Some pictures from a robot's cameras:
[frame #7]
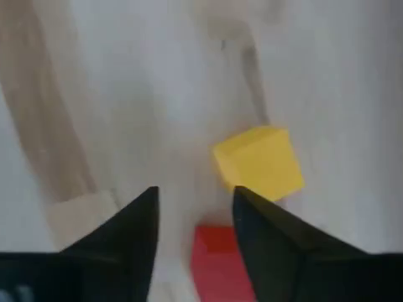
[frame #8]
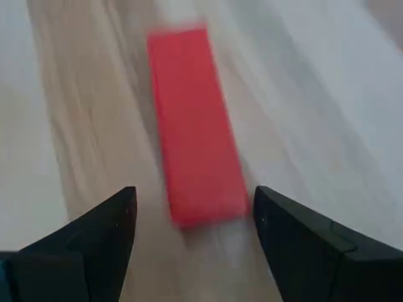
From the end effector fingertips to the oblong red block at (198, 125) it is 0.03 meters.
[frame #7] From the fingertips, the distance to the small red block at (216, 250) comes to 0.04 meters.
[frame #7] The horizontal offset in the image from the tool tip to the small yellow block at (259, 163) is 0.03 meters to the right.
